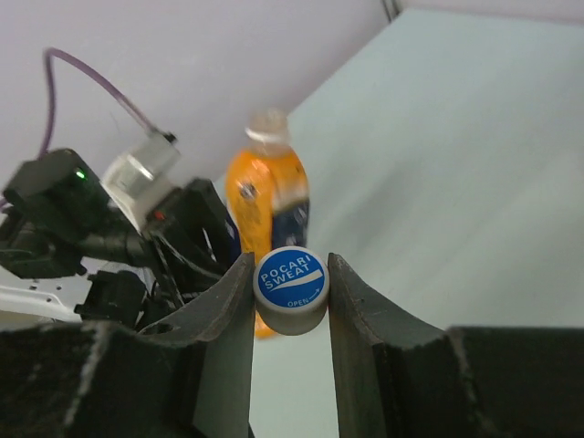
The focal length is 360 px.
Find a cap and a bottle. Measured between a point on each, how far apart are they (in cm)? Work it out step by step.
Cap: at (290, 276), depth ≈ 13.2 cm
Bottle: at (266, 182), depth ≈ 25.4 cm
Offset in the image plane ≈ 5.2 cm
Depth offset = 25.4 - 13.2 = 12.2 cm
Straight-line distance = √(offset in the image plane² + depth offset²) = √(5.2² + 12.2²) = 13.3 cm
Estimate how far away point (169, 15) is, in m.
0.64
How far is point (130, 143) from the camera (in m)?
0.72
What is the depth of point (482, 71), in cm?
55.6
